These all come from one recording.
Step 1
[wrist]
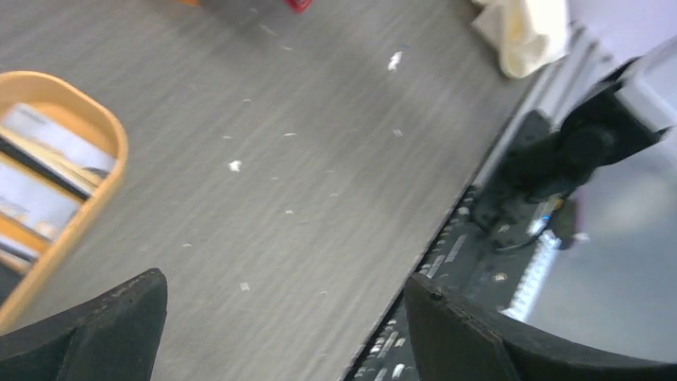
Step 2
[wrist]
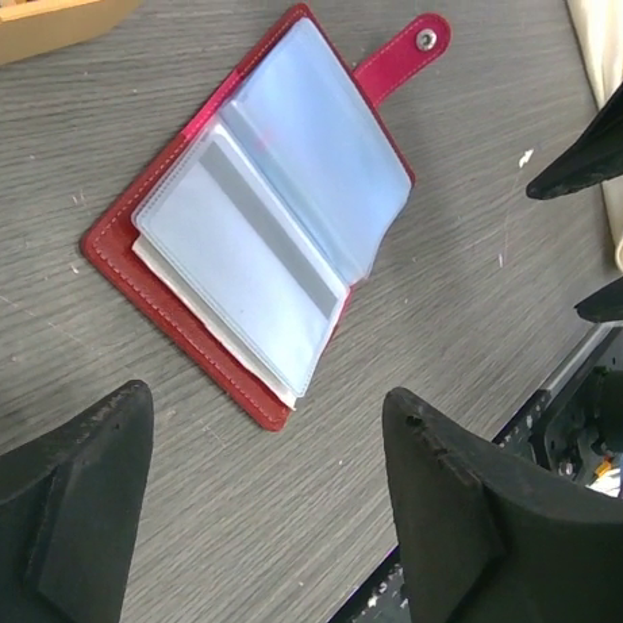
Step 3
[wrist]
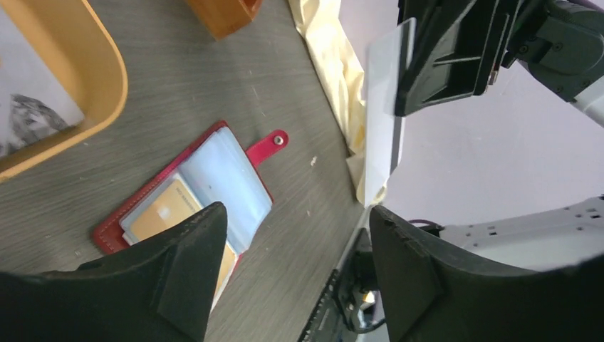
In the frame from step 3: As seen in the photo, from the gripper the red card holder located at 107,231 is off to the left.
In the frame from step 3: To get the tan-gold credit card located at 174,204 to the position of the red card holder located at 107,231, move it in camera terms 0.02 m left, 0.01 m down and 0.04 m back.
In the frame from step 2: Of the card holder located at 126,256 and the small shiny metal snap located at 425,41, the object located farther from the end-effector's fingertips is the small shiny metal snap.
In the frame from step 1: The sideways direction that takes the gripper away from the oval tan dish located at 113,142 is right.
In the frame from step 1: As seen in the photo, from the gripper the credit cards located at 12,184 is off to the left.
